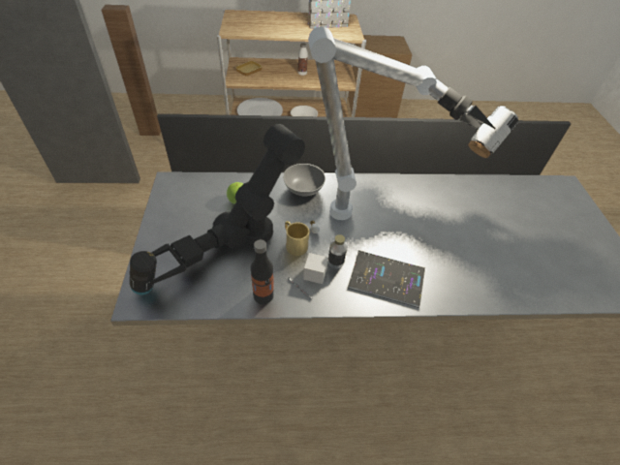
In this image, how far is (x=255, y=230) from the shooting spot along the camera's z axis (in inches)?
50.43

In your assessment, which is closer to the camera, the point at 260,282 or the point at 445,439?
the point at 260,282

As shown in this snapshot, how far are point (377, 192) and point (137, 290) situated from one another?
34.44 inches

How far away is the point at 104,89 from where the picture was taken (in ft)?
7.06

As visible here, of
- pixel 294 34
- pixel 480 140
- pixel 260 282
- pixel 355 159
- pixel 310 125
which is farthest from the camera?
pixel 294 34

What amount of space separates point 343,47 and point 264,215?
515 mm

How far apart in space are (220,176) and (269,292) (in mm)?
581

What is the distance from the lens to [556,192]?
1550mm

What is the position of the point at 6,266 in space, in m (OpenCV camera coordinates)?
(-1.623, 0.184, 2.169)

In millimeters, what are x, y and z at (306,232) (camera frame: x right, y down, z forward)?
(-11, 2, 1279)

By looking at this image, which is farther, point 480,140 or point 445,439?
point 445,439

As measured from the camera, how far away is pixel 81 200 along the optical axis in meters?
2.53

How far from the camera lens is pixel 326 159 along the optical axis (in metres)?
1.74

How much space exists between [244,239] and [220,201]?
8.51 inches

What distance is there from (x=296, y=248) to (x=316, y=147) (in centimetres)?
59.7

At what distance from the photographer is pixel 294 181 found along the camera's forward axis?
4.933 feet

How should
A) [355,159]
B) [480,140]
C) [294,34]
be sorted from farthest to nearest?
[294,34]
[355,159]
[480,140]

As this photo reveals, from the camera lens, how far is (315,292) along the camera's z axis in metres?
1.20

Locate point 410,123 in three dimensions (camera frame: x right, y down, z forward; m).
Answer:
(0.401, -0.436, 1.624)

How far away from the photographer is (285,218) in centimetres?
138.7

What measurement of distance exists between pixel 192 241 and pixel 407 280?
25.64 inches

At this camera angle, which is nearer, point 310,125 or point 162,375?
point 310,125

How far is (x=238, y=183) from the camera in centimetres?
138.8
